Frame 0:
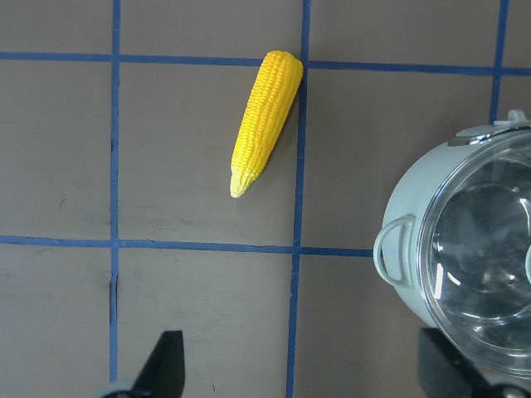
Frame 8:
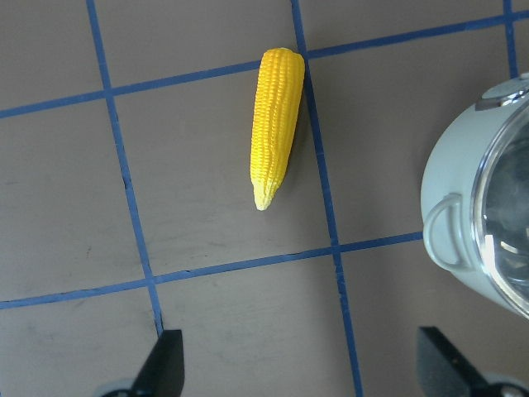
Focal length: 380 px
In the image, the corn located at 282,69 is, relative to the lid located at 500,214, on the left.
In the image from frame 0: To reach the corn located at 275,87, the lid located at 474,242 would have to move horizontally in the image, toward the left.
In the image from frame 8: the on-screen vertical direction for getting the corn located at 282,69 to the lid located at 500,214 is down
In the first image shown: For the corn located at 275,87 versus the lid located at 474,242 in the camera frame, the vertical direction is up.
